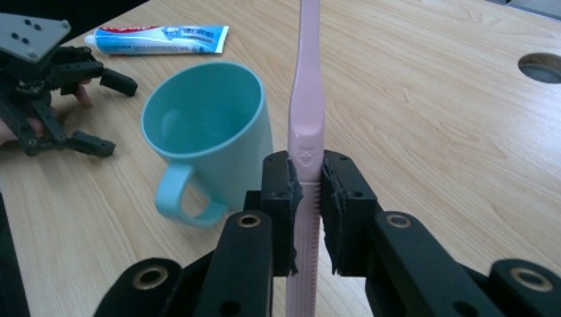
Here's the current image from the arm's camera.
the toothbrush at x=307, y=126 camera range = 9.3 centimeters
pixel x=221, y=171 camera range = 19.0 centimeters
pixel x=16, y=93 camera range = 26.7 centimeters
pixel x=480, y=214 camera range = 22.7 centimeters
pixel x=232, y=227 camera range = 6.9 centimeters
